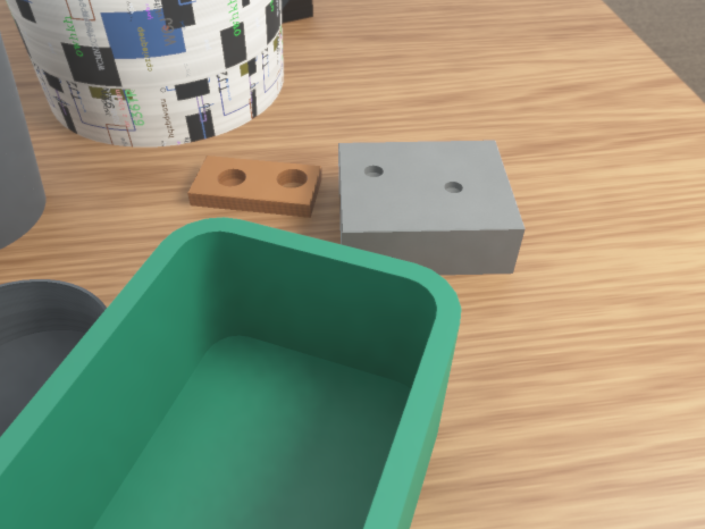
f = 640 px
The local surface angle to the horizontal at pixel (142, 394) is 90 deg.
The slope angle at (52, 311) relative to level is 89 deg.
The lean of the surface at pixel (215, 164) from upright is 90 deg.
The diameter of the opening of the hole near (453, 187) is 1 cm.
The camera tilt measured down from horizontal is 45 deg.
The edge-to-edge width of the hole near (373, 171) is 1 cm.
